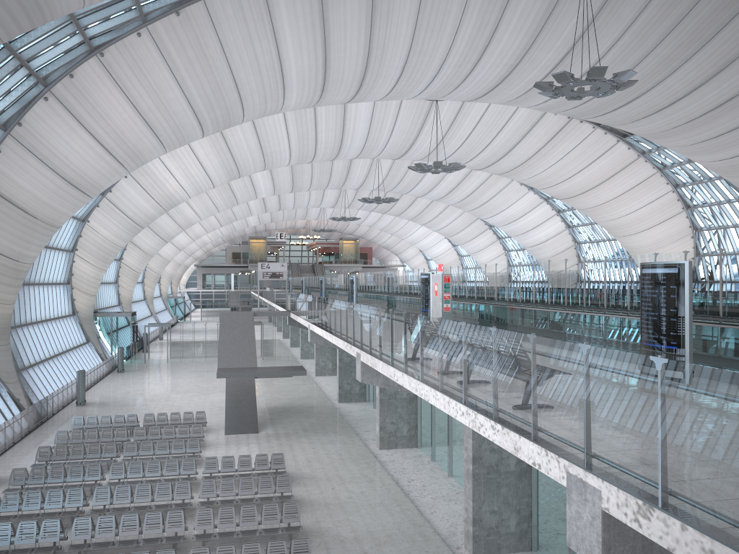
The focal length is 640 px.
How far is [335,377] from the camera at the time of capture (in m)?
44.2

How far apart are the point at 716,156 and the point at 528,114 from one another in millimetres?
13216

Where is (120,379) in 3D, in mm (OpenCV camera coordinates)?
(-16630, 6879, 42809)

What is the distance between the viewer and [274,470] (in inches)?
874

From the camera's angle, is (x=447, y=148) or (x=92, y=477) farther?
(x=447, y=148)

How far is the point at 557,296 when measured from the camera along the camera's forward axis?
60.4 feet

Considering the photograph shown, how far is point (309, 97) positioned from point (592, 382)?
29.1m

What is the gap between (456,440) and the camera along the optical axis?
21.2 metres

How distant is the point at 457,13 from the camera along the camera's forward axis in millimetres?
27785

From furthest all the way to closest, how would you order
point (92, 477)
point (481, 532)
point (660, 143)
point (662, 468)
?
1. point (660, 143)
2. point (92, 477)
3. point (481, 532)
4. point (662, 468)

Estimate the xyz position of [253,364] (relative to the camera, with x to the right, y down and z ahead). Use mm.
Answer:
(-4991, 3779, 27579)

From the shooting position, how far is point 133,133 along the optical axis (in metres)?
28.1

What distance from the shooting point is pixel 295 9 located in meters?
25.7

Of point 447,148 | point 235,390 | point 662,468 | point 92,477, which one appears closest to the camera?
point 662,468

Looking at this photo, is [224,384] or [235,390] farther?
[224,384]

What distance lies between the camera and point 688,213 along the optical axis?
52.1 m

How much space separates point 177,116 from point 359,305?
58.4 feet

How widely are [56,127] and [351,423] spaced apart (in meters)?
17.9

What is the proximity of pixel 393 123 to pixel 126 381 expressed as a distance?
25.8m

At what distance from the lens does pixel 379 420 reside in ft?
82.9

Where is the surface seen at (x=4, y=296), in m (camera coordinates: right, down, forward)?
(-16.49, 0.90, 28.93)

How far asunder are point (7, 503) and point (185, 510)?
4.73 metres

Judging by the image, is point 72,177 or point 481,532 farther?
point 72,177
